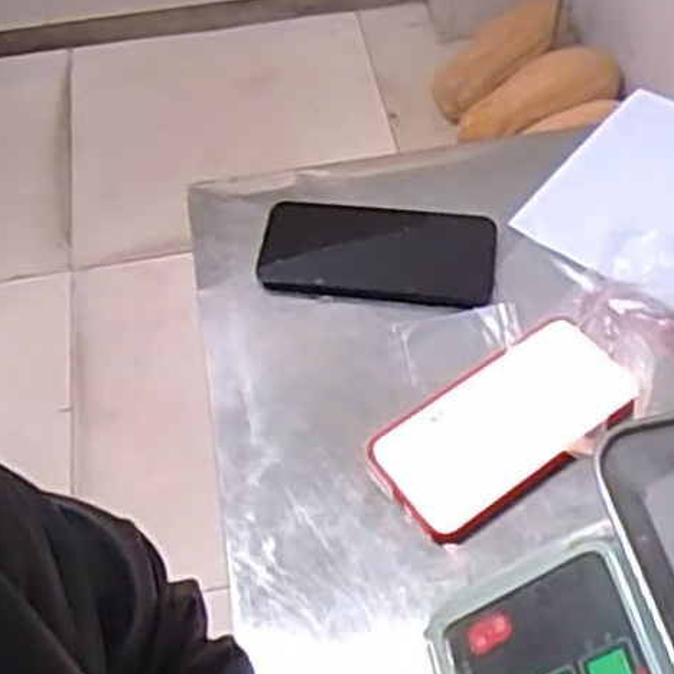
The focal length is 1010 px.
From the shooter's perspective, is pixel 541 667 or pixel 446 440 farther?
pixel 446 440

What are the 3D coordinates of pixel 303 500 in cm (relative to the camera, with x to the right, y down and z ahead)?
(-1.8, 9.2, 58.8)

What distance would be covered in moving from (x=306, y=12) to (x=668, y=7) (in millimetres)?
701

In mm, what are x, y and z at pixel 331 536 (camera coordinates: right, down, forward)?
(-3, 110, 578)

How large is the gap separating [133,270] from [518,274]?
3.596ft

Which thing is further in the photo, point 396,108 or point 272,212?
point 396,108

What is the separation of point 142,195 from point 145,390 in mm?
427

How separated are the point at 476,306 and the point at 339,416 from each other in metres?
0.120

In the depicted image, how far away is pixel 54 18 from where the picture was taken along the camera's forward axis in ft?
6.510

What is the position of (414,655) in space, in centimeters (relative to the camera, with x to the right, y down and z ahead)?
(4.2, 16.8, 55.3)

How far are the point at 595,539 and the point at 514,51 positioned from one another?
58.14 inches

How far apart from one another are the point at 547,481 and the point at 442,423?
0.228 feet

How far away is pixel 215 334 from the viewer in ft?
2.205

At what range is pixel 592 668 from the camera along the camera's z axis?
0.455 metres

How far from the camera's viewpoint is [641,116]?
773mm

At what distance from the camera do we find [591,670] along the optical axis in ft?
1.494

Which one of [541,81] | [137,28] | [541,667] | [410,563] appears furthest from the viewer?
[137,28]

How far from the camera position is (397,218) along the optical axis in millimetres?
705

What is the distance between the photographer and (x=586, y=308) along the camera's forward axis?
0.647 meters

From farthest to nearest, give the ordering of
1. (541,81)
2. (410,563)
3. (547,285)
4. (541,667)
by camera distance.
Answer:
(541,81)
(547,285)
(410,563)
(541,667)

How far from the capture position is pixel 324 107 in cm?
193.4

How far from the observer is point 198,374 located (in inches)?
63.27

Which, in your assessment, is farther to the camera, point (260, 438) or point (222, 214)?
point (222, 214)
